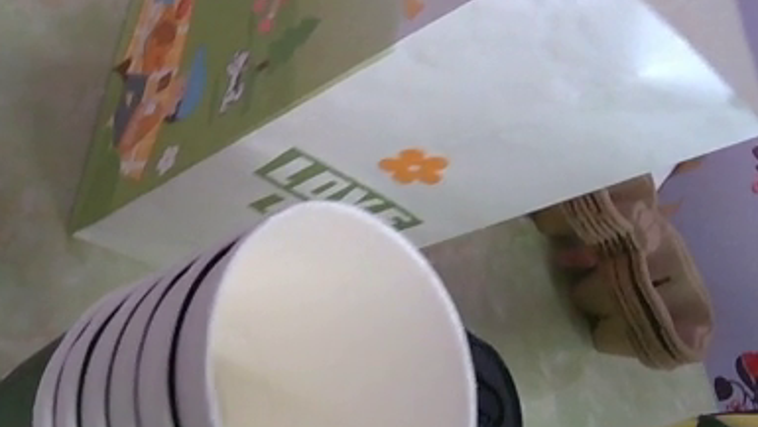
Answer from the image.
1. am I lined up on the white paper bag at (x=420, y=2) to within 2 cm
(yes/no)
no
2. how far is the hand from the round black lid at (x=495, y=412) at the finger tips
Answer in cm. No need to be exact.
35 cm
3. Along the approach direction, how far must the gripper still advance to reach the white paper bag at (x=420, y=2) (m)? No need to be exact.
0.15 m
